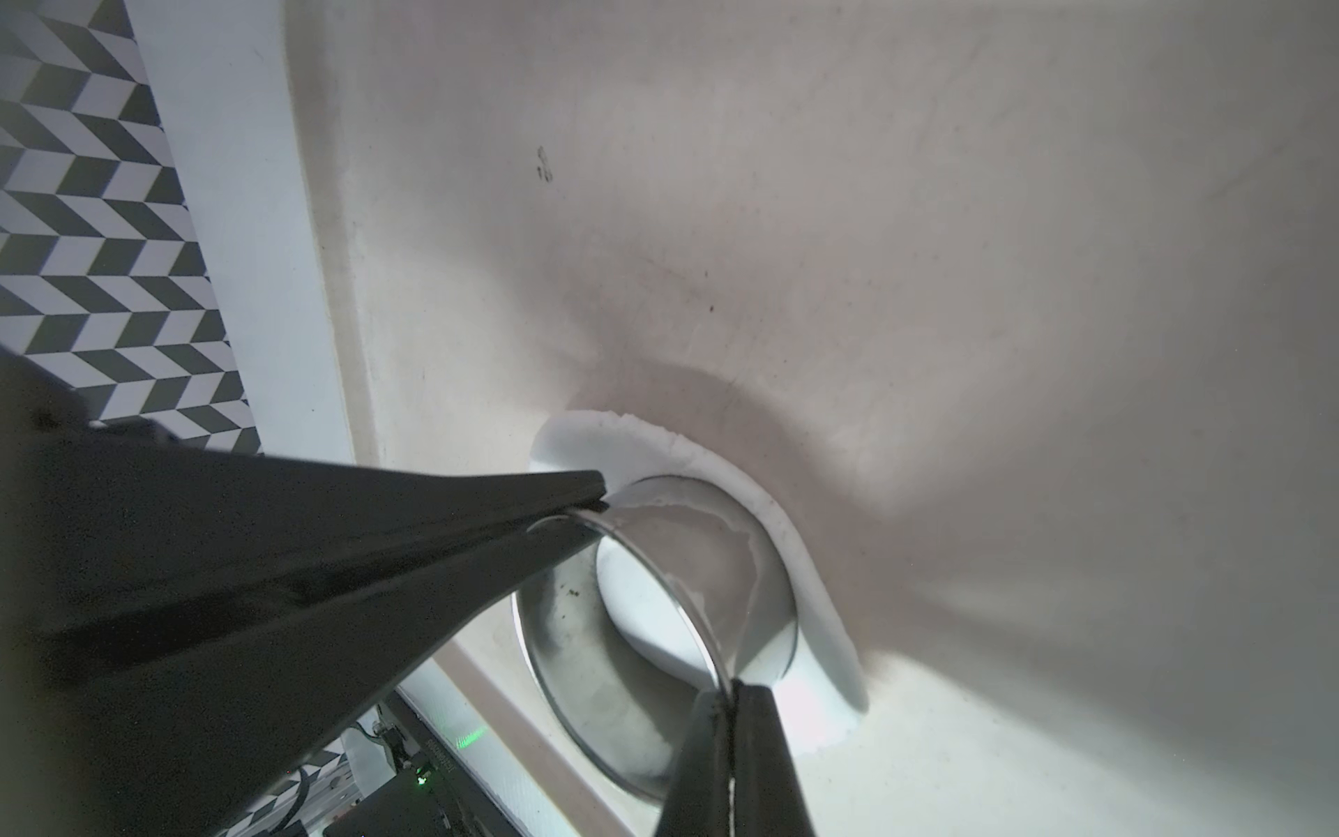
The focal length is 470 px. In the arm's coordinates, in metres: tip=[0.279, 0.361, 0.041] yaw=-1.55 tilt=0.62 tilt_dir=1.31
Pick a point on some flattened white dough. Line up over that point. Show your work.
Flattened white dough: at (810, 594)
Going straight down, the gripper lands at: (748, 654)
Offset right in the picture ≈ 0.009 m
Offset up in the picture ≈ 0.012 m
Picture right, in the arm's axes = (cos(yaw), sin(yaw)) = (cos(-1.55), sin(-1.55)) = (0.021, -1.000)
Picture up, in the arm's axes = (-sin(yaw), cos(yaw)) = (1.000, 0.021)
Move = offset right × picture right + offset up × picture up = 0.009 × (0.021, -1.000) + 0.012 × (1.000, 0.021) = (0.012, -0.009) m
Target = tip + move = (0.279, 0.361) + (0.012, -0.009) = (0.291, 0.352) m
Distance to move = √(0.012² + (-0.009)²) = 0.015 m
Lined up to begin with (within 0.02 m)? 0.015 < 0.02, so yes
